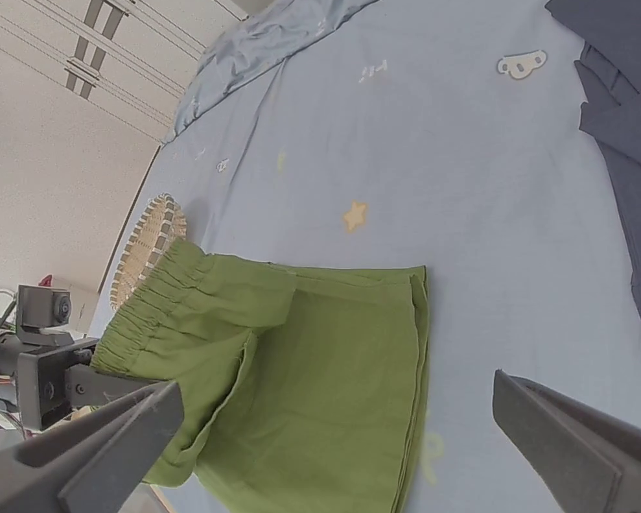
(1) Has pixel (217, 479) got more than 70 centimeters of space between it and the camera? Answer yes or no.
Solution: No
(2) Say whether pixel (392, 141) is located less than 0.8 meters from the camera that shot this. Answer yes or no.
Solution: Yes
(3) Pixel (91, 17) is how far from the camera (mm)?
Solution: 1254 millimeters
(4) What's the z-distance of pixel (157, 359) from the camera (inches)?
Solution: 8.4 inches
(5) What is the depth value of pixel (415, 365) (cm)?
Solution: 25.0 centimeters
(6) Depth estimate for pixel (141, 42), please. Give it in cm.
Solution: 141.1 centimeters
